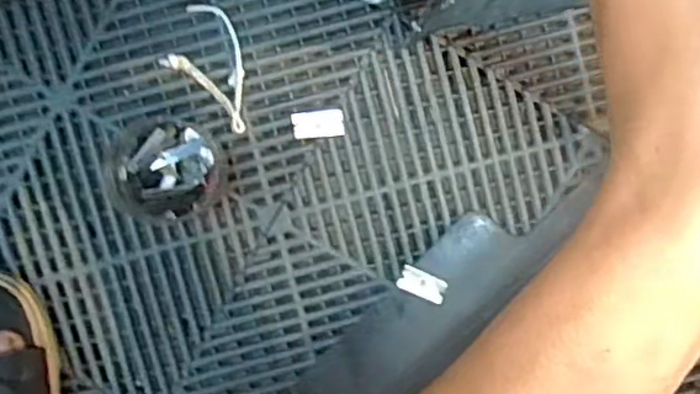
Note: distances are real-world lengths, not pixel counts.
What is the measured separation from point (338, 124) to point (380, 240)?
0.104m

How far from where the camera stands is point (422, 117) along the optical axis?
1.970 feet

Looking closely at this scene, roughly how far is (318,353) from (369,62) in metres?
0.251

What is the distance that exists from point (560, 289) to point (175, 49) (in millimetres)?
464

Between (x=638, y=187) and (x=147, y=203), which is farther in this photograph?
(x=147, y=203)

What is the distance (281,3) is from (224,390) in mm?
331

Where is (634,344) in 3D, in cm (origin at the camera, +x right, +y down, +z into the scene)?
(7.0, 3.6, 17.7)

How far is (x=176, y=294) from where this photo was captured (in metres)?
0.601

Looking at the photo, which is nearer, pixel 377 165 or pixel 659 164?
pixel 659 164

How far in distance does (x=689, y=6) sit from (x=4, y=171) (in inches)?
21.91

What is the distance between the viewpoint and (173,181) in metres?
0.560

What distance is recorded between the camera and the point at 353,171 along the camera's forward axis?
0.599 m

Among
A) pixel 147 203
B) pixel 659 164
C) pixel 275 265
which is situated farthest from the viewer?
pixel 275 265

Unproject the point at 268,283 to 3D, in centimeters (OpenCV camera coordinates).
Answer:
(-7.0, 7.4, 60.8)

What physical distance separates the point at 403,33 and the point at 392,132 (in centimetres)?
8.2

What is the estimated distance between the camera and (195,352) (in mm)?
603

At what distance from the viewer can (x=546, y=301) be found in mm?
186

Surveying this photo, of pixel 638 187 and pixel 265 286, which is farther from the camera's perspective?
pixel 265 286

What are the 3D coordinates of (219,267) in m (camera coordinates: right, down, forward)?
(-0.109, 0.059, 0.600)

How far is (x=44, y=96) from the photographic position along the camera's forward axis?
0.587 metres

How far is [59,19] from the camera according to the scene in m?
0.585

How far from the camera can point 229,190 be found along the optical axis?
59.1 cm

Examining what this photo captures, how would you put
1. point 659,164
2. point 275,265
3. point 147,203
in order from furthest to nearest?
1. point 275,265
2. point 147,203
3. point 659,164
